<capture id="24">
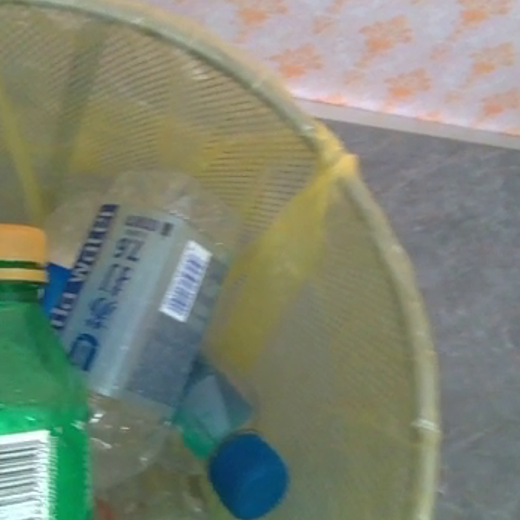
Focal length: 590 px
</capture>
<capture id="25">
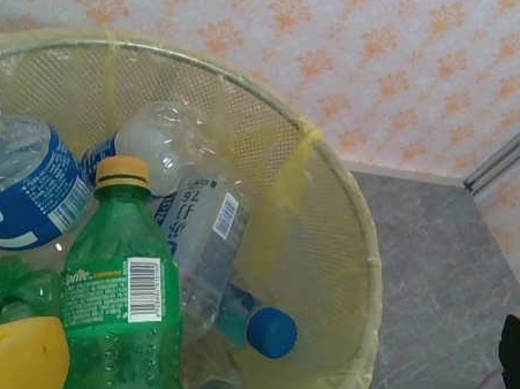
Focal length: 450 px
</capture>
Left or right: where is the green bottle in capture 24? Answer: left
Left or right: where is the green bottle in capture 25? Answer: left
